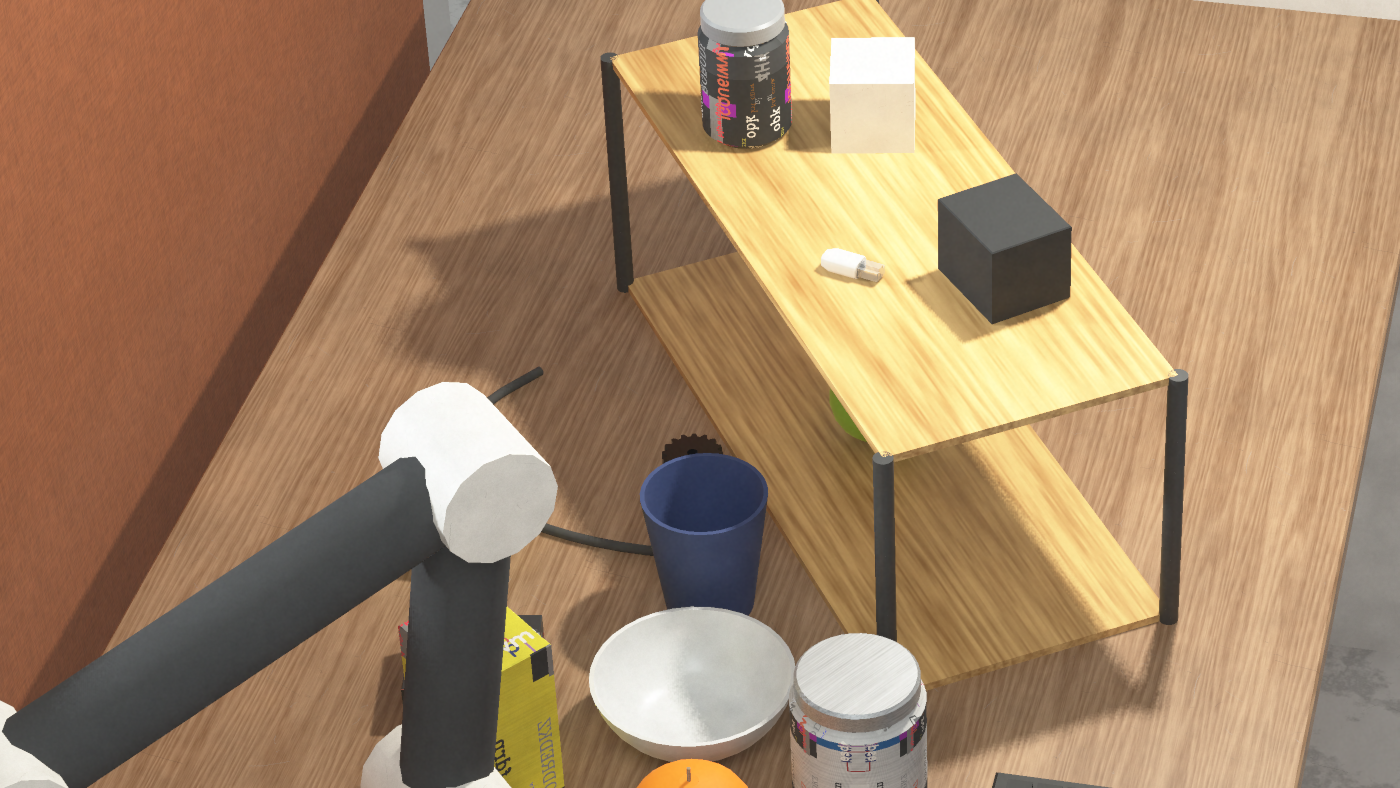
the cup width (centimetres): 8
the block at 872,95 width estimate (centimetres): 6
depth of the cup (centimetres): 258
